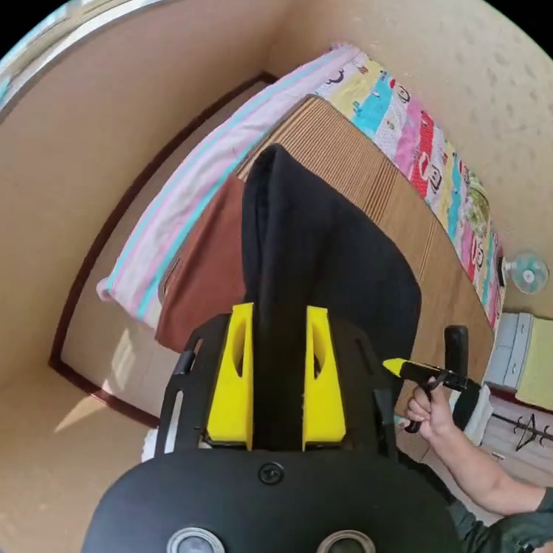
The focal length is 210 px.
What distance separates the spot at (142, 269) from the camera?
About 44.4 centimeters.
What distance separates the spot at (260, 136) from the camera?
About 47.2 centimeters.
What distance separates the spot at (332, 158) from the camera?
About 49.9 centimeters.
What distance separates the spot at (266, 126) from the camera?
About 47.4 centimeters.
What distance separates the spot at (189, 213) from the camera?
About 45.9 centimeters.
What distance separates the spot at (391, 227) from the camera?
About 54.1 centimeters.
